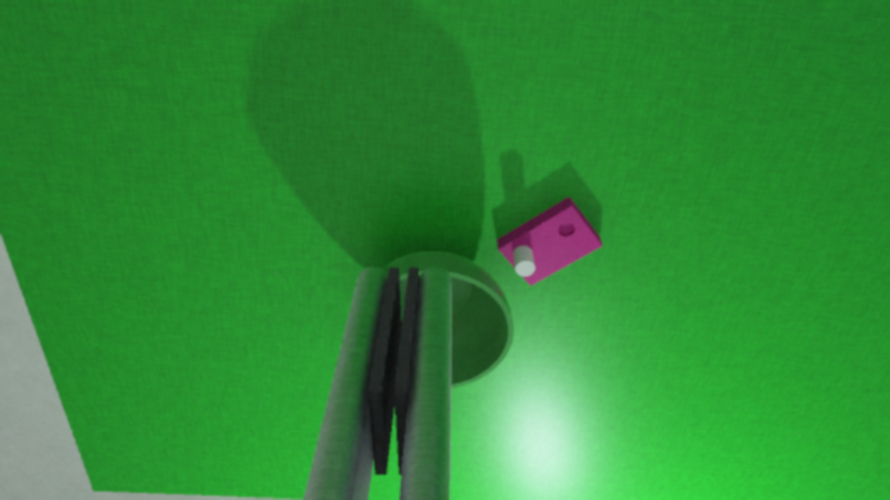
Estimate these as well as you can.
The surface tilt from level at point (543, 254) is 0 deg.
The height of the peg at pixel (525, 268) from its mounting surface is 0.02 m.
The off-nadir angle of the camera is 37 deg.
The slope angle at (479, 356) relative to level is 77 deg.
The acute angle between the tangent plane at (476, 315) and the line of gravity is 42 deg.
